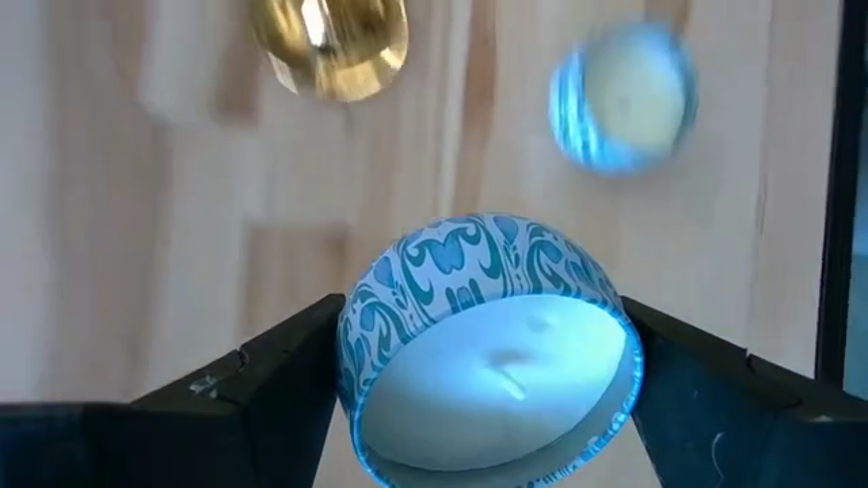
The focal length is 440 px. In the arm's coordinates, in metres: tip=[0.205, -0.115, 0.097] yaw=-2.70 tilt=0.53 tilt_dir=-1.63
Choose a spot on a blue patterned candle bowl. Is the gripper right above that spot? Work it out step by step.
Blue patterned candle bowl: pixel (490, 354)
Where the gripper would land: (477, 324)
Gap right in the picture ≈ -0.004 m
Gap up in the picture ≈ -0.005 m
Picture right, in the arm's axes = (cos(yaw), sin(yaw)) = (cos(-2.70), sin(-2.70)) = (-0.904, -0.427)
Picture up, in the arm's axes = (-sin(yaw), cos(yaw)) = (0.427, -0.904)
Move = gap right * picture right + gap up * picture up = -0.004 * (-0.904, -0.427) + (-0.005) * (0.427, -0.904) = (0.001, 0.006) m
New position = tip + move = (0.205, -0.115) + (0.001, 0.006) = (0.206, -0.109) m
Distance to move = sqrt(0.001^2 + 0.006^2) = 0.006 m
Lined up (within 0.02 m)? 0.006 < 0.02, so yes
